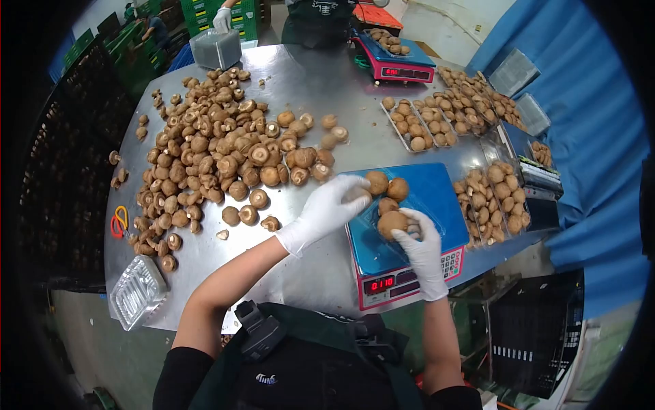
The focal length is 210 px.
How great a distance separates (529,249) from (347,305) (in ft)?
4.091

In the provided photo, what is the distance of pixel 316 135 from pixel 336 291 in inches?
17.31

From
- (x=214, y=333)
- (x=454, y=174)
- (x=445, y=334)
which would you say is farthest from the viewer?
(x=454, y=174)

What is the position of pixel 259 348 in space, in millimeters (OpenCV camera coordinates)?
(-97, 175, 203)

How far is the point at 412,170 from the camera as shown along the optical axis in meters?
0.471

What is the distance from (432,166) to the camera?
0.486 m

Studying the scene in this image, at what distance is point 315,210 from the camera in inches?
12.28

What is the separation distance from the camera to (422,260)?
31.8cm

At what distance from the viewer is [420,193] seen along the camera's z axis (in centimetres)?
45.2

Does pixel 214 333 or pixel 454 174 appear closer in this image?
pixel 214 333

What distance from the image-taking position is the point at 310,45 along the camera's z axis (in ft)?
2.248

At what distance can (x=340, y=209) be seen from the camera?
31.5cm

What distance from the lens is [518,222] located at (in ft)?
1.353

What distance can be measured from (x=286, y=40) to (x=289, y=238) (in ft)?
2.983

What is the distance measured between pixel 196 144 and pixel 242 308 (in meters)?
0.416

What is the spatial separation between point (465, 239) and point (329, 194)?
365 millimetres

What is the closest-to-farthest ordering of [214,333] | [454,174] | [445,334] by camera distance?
[214,333] < [445,334] < [454,174]

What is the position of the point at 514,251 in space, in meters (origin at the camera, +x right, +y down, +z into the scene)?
(0.657, 0.169, 0.555)

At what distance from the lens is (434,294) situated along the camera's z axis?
30.8 centimetres

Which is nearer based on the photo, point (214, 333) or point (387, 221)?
point (214, 333)

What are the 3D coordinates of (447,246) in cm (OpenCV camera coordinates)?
(25.4, 9.3, 42.9)

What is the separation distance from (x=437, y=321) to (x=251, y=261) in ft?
1.089
